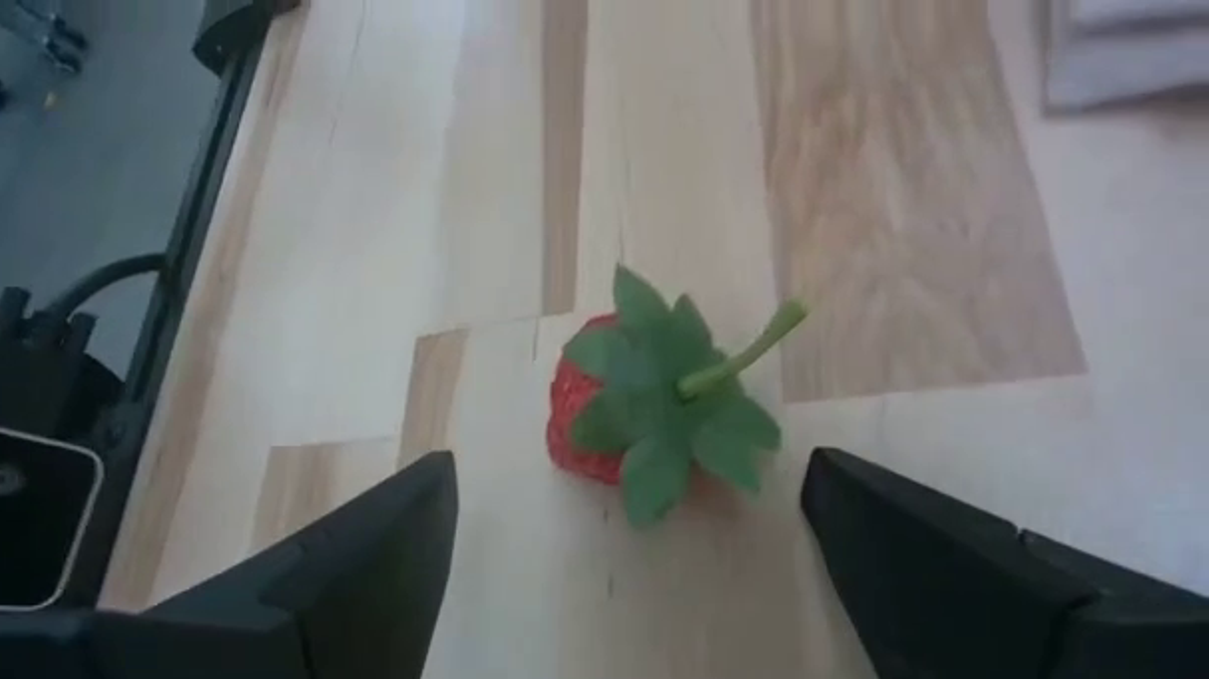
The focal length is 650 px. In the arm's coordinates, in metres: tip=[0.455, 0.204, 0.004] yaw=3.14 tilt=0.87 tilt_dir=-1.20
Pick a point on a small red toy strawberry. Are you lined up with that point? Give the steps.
Small red toy strawberry: at (658, 419)
Where the gripper would land, going straight down: (637, 472)
Error right in the image ≈ 0.004 m
Error up in the image ≈ 0.008 m
Image right, in the arm's axes = (cos(yaw), sin(yaw)) = (cos(3.14), sin(3.14)) = (-1.000, 0.002)
Image up, in the arm's axes = (-sin(yaw), cos(yaw)) = (-0.002, -1.000)
Move = error right · image right + error up · image up = 0.004 · (-1.000, 0.002) + 0.008 · (-0.002, -1.000) = (-0.004, -0.008) m
Goal = tip + move = (0.455, 0.204) + (-0.004, -0.008) = (0.451, 0.196) m
Length of the move = √((-0.004)² + (-0.008)²) = 0.009 m
Lined up (within 0.02 m)? 0.009 < 0.02, so yes
